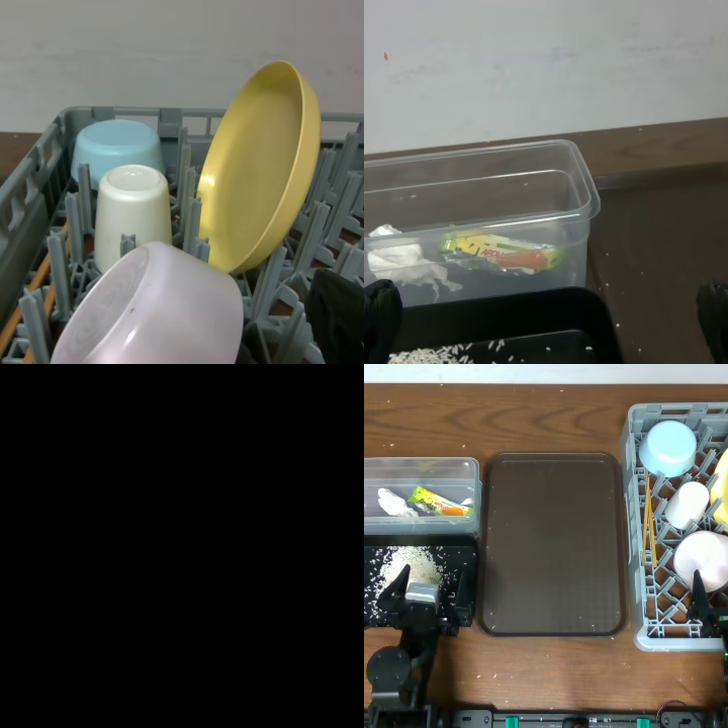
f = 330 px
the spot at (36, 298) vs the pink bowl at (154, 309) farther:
The spot at (36, 298).
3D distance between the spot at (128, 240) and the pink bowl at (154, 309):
11.3 cm.
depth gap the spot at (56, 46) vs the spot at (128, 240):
27.6 cm.
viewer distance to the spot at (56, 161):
37.5 cm.
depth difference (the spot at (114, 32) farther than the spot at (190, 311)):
37.3 cm.
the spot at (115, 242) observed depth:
26.7 cm.
